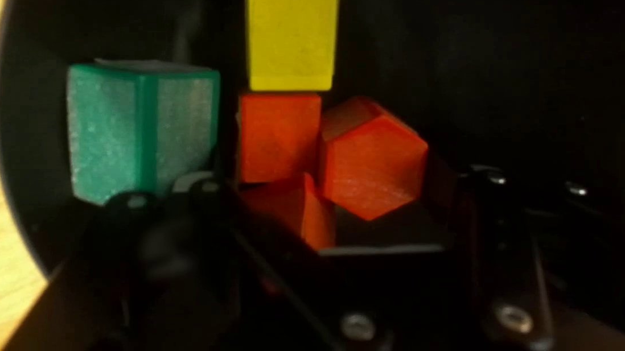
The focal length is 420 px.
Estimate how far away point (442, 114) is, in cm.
16.7
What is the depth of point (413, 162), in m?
0.14
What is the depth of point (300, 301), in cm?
7.2
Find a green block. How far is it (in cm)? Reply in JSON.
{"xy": [106, 129], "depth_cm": 12.5}
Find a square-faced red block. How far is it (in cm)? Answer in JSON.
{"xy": [280, 137], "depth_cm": 14.6}
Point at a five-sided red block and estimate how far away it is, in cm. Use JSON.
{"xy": [374, 169], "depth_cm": 14.3}
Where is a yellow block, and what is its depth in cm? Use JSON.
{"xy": [294, 33], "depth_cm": 13.0}
